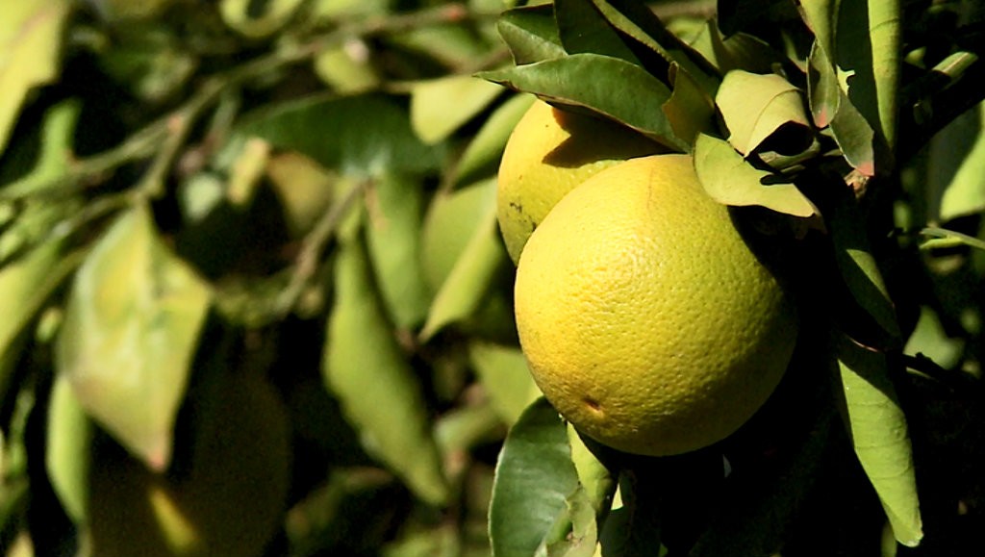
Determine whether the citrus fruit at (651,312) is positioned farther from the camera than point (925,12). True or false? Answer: false
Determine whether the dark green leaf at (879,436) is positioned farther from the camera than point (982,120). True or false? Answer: false
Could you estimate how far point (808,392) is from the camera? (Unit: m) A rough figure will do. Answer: 0.61 m
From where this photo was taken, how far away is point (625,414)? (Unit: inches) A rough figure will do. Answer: 22 in
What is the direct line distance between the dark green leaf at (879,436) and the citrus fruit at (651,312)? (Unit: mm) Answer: 73 mm
